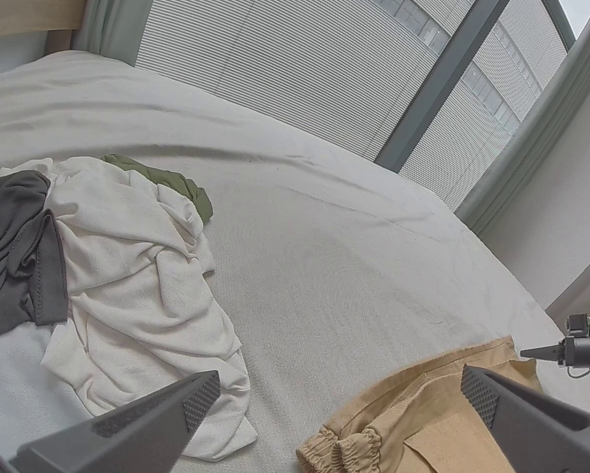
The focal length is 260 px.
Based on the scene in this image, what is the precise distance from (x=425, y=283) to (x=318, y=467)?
0.414 m

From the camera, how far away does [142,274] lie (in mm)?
192

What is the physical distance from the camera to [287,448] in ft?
0.547

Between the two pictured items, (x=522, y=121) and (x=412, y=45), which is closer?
(x=412, y=45)

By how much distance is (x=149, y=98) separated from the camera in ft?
1.908

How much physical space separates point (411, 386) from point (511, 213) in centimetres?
206.9

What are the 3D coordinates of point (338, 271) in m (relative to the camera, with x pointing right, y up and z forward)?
(0.064, -0.052, 0.378)

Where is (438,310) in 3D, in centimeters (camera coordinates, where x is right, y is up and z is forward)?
(24.9, -13.0, 40.0)

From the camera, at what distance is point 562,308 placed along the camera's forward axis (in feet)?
4.427

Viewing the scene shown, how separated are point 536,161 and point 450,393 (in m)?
2.076

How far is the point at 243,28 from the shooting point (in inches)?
35.86

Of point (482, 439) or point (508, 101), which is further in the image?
point (508, 101)

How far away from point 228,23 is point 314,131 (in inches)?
25.09

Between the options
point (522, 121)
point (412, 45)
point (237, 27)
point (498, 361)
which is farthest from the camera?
point (522, 121)

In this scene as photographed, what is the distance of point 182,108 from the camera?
24.80 inches

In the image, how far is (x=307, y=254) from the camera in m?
0.378

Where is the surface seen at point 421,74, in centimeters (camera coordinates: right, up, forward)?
(66.2, 89.0, 116.7)

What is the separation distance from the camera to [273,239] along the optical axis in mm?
371

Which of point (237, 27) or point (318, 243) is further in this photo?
point (237, 27)

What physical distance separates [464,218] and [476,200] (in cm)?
15.1

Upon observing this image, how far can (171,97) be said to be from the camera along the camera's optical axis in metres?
0.668

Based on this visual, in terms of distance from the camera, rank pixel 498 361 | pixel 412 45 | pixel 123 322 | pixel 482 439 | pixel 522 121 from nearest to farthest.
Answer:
pixel 123 322
pixel 482 439
pixel 498 361
pixel 412 45
pixel 522 121

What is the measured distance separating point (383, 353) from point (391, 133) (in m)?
1.375
